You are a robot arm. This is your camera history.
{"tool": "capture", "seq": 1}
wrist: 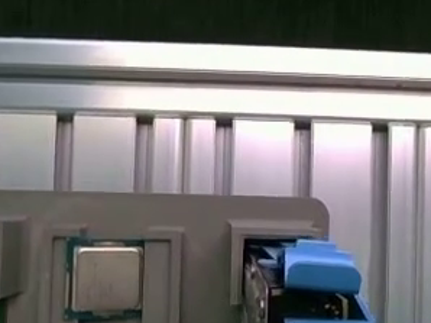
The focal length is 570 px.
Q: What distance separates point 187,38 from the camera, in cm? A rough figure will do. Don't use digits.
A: one hundred eleven centimetres
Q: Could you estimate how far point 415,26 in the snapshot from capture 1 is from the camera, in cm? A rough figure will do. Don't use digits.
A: one hundred ten centimetres
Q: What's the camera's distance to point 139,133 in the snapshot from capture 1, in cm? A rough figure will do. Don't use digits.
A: thirty centimetres
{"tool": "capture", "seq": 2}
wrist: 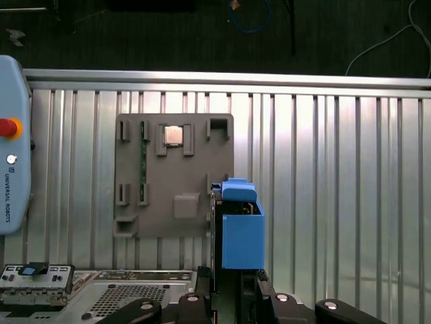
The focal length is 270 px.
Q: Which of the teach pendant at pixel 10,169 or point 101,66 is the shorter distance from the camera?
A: the teach pendant at pixel 10,169
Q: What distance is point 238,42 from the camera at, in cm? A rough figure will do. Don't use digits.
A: one hundred thirty-two centimetres
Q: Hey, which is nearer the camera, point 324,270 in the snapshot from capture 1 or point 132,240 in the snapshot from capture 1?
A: point 324,270 in the snapshot from capture 1
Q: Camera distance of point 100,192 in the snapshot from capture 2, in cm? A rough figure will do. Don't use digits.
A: forty-seven centimetres
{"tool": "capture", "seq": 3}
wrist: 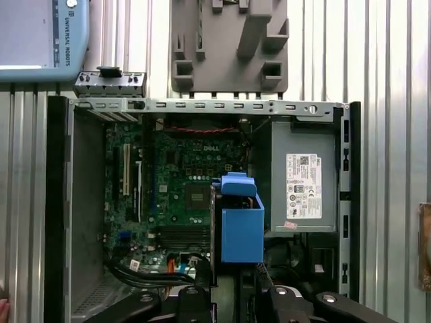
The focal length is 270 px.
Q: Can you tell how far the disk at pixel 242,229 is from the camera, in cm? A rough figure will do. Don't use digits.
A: thirteen centimetres
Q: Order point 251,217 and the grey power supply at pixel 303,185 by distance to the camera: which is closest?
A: point 251,217
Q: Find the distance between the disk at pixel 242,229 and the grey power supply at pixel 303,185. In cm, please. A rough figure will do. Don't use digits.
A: twenty-one centimetres
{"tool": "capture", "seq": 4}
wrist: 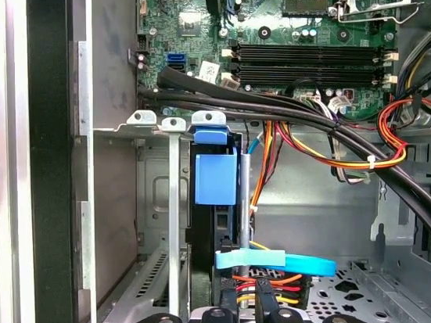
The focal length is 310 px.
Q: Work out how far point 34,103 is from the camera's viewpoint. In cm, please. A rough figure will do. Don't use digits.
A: fourteen centimetres
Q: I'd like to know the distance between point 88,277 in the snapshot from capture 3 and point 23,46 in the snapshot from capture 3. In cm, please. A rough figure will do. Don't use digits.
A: thirty-nine centimetres
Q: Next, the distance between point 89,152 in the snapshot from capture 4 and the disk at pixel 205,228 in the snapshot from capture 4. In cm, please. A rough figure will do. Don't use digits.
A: seven centimetres
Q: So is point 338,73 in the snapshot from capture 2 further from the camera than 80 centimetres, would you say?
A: yes
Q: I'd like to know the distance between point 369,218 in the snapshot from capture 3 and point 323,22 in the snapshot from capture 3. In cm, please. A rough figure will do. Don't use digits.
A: thirty-seven centimetres
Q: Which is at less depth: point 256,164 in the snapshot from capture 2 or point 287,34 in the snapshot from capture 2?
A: point 256,164 in the snapshot from capture 2
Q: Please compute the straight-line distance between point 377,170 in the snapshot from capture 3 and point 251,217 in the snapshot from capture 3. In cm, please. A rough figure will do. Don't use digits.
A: forty-five centimetres
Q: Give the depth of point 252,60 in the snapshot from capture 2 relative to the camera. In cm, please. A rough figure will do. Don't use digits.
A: one hundred thirty-two centimetres
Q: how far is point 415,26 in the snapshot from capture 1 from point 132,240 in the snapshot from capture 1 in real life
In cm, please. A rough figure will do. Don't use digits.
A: ninety-eight centimetres
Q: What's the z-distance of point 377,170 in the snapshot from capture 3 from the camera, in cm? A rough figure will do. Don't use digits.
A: forty-eight centimetres
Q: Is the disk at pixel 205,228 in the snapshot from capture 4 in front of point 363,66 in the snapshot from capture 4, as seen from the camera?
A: yes
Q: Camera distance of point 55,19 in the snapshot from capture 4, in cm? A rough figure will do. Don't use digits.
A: fourteen centimetres
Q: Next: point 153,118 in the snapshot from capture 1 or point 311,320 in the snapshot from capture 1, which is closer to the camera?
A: point 311,320 in the snapshot from capture 1
